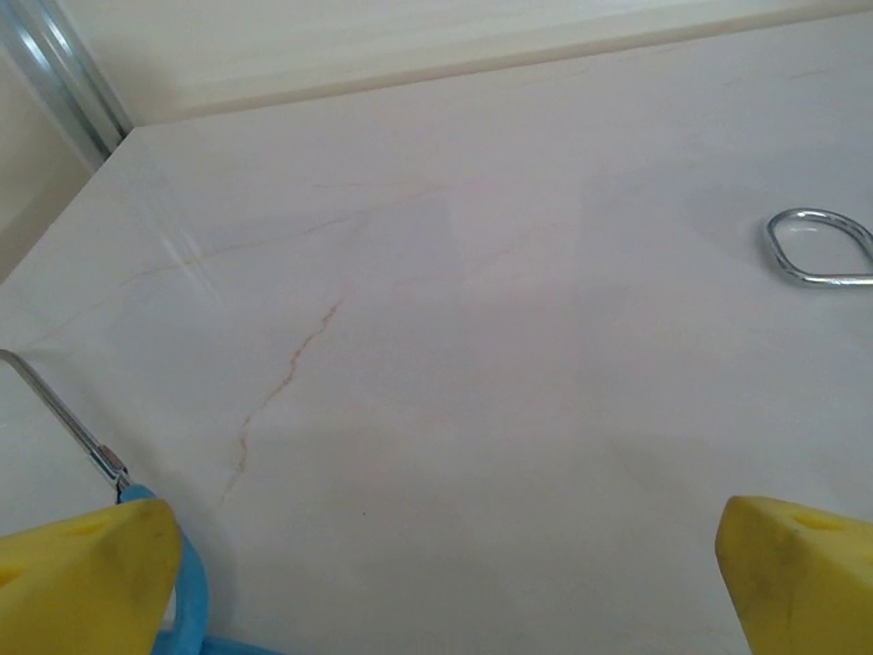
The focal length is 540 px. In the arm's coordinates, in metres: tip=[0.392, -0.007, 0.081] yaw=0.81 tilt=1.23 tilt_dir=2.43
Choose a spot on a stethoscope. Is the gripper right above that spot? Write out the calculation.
Stethoscope: at (188, 616)
Where the gripper would land: (484, 636)
Offset right in the image: about -0.081 m
Offset up in the image: about 0.005 m
Image right, in the arm's axes = (cos(yaw), sin(yaw)) = (cos(0.81), sin(0.81)) = (0.689, 0.724)
Image up, in the arm's axes = (-sin(yaw), cos(yaw)) = (-0.724, 0.689)
Move = offset right * image right + offset up * image up = -0.081 * (0.689, 0.724) + 0.005 * (-0.724, 0.689) = (-0.059, -0.055) m
Goal = tip + move = (0.392, -0.007) + (-0.059, -0.055) = (0.333, -0.062) m
Length of the move = sqrt((-0.059)^2 + (-0.055)^2) = 0.081 m
Lined up (within 0.02 m)? 0.081 >= 0.02, so no
